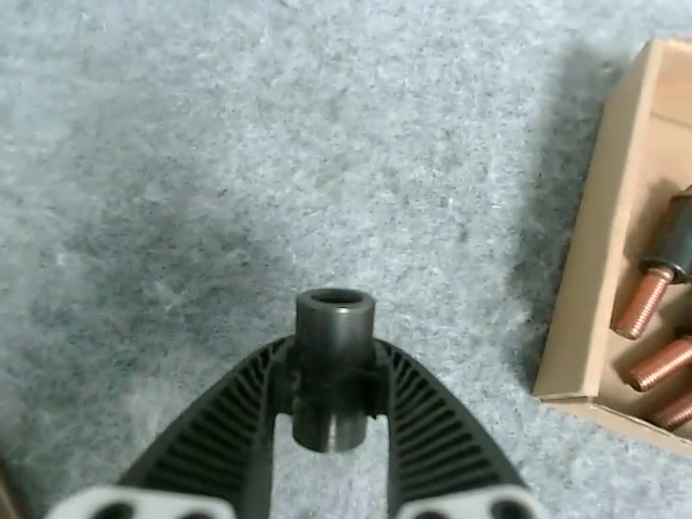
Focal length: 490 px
proximity winner the surface at [178, 358] vs the upright black sleeve at [335, 334] ... upright black sleeve at [335, 334]
proximity winner the surface at [602, 454] vs the surface at [344, 395] ... surface at [344, 395]
proximity winner the cardboard box at [604, 260] vs the surface at [310, 334] ... surface at [310, 334]
